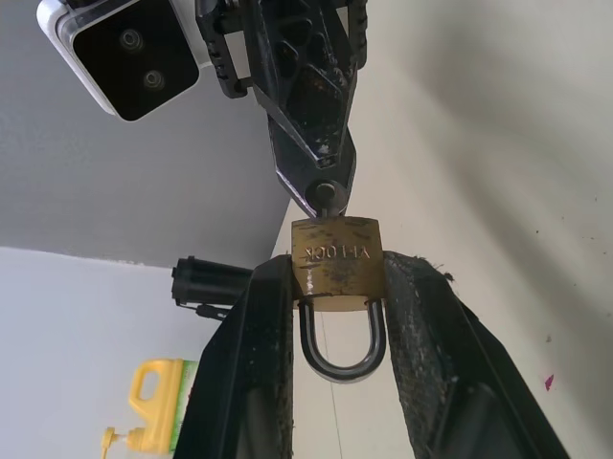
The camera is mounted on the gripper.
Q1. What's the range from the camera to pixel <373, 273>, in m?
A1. Around 0.092 m.

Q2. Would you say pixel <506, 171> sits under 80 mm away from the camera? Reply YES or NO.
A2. NO.

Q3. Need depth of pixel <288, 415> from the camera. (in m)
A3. Around 0.068 m.

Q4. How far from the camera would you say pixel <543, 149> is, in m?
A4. Around 0.173 m.

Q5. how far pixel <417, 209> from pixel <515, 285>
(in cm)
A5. Around 10.7 cm.

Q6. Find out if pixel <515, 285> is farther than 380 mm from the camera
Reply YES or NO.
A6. NO.

